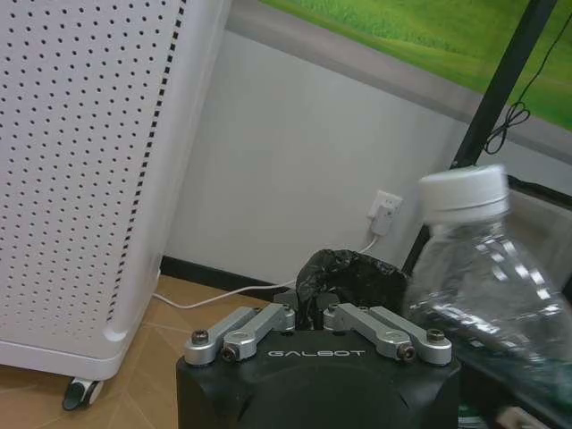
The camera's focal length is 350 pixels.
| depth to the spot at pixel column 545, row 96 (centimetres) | 98.5 |
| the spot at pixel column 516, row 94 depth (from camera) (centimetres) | 97.3 |
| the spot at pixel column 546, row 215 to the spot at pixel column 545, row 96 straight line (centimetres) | 37.3 |
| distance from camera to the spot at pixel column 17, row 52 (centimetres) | 41.2 |
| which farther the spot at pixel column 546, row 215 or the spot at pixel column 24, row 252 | spot at pixel column 546, row 215 |
